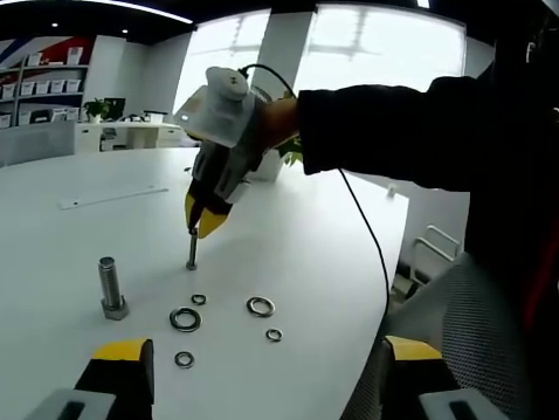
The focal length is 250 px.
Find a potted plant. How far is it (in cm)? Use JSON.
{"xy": [98, 109], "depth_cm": 217.1}
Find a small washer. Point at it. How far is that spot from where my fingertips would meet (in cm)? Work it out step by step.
Where the fingertips would meet: pixel (267, 351), depth: about 11.6 cm
Small washer: pixel (254, 300), depth: about 30.6 cm
Ahead = object depth - fingertip depth = 30.6 - 11.6 = 19.0 cm
Right of the fingertips: about -1.1 cm
Down from the fingertips: about 2.3 cm
Distance = sqrt(ahead^2 + right^2 + down^2) = sqrt(19.0^2 + (-1.1)^2 + 2.3^2) = 19.2 cm
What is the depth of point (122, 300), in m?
0.229
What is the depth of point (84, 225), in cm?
35.9
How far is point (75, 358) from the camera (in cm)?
15.8
